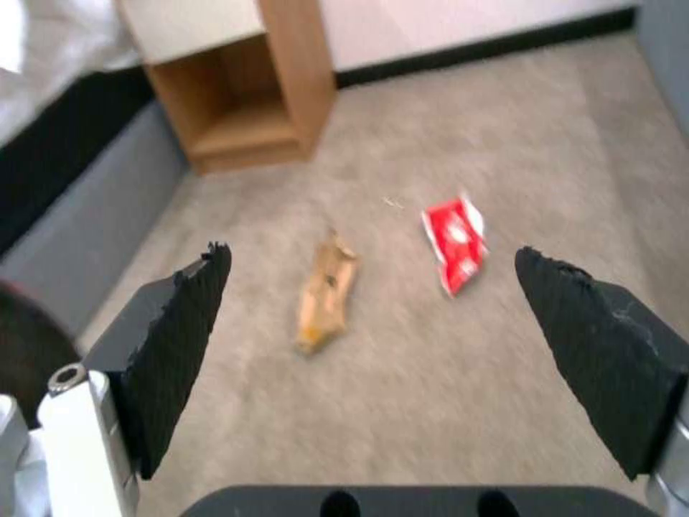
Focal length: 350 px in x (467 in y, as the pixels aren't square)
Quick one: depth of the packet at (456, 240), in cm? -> ~60.9 cm
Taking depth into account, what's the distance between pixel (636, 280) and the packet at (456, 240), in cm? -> ~26.4 cm
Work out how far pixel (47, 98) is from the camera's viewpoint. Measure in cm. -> ~75.1 cm
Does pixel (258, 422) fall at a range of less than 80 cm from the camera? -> yes
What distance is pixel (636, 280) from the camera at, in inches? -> ~20.5 in
